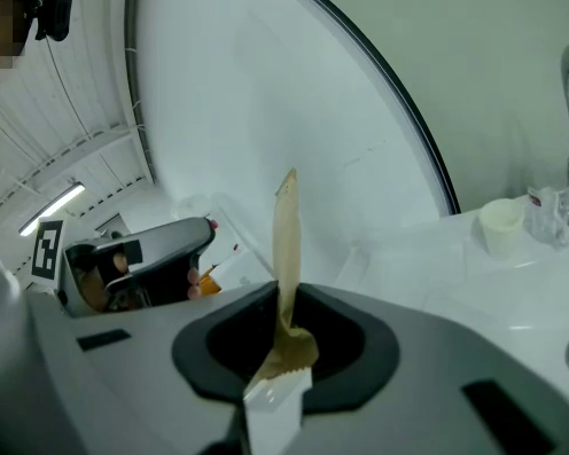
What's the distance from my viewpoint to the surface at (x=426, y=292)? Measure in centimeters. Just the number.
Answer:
23.4
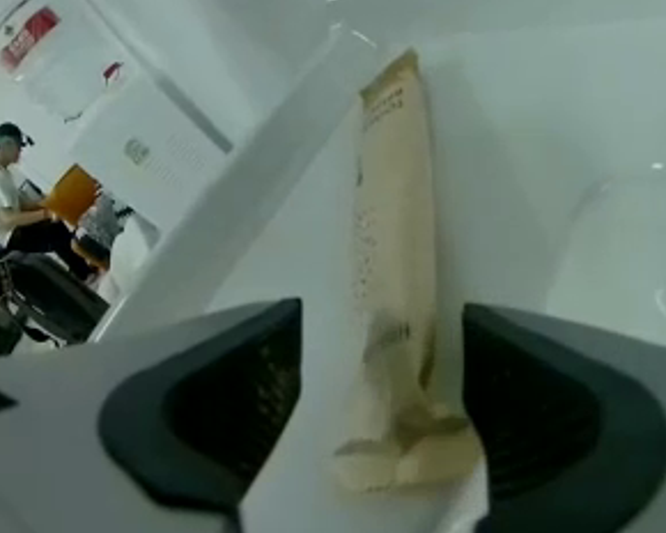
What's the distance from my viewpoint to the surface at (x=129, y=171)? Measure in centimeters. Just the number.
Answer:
81.1
